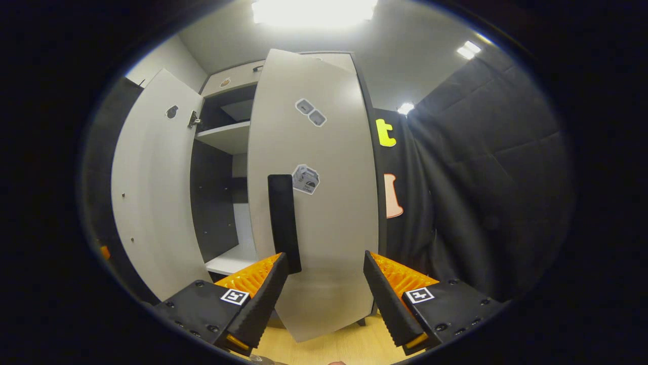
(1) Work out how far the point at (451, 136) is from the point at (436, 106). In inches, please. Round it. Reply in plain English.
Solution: From the point at (451, 136) to the point at (436, 106) it is 9in.
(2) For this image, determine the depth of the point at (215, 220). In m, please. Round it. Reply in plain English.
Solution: The point at (215, 220) is at a depth of 0.44m.
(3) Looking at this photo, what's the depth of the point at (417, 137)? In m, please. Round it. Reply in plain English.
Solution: The point at (417, 137) sits 0.97m from the camera.
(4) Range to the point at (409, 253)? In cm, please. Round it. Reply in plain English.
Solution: The depth of the point at (409, 253) is 89cm.
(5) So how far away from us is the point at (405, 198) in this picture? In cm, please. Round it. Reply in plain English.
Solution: The range from the camera to the point at (405, 198) is 95cm.
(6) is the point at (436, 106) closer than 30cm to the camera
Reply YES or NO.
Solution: NO.
